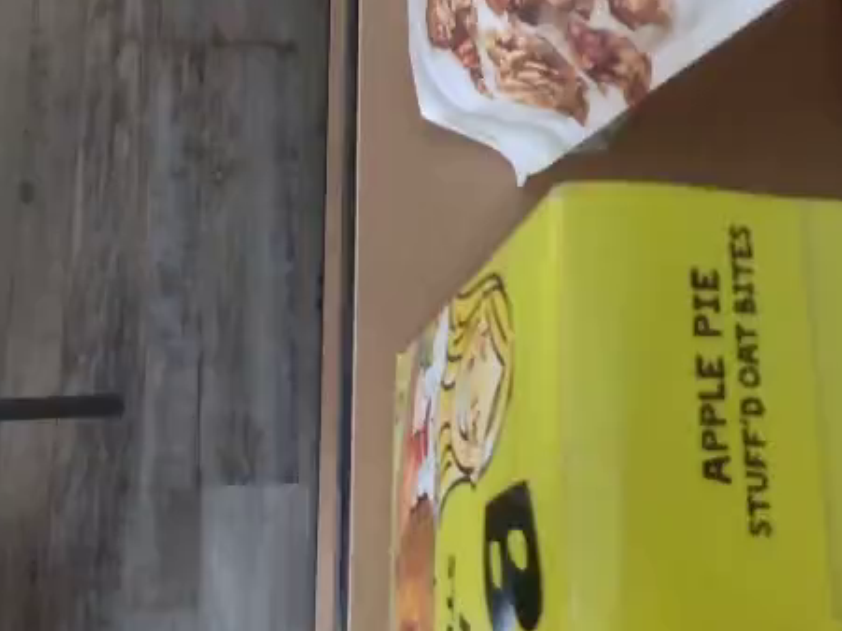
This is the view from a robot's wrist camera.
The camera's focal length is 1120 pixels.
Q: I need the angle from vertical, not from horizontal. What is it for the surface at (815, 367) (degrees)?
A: 84
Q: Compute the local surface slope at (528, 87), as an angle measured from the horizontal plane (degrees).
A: 84
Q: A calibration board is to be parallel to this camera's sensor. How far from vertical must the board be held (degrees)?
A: 76
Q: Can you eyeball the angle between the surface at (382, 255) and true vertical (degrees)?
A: 90
